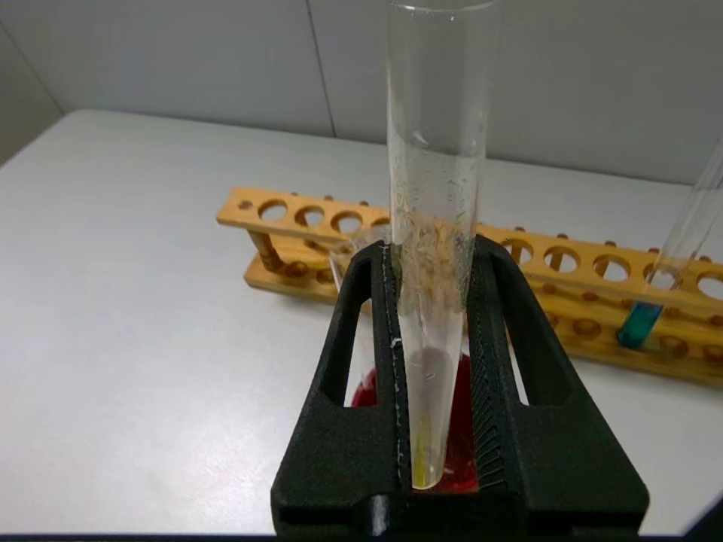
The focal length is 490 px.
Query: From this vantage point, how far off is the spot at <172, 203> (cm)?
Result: about 52.8 centimetres
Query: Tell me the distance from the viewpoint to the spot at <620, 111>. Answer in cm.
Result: about 42.4 centimetres
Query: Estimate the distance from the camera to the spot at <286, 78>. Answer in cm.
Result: about 53.8 centimetres
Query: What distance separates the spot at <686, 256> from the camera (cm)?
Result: about 26.1 centimetres
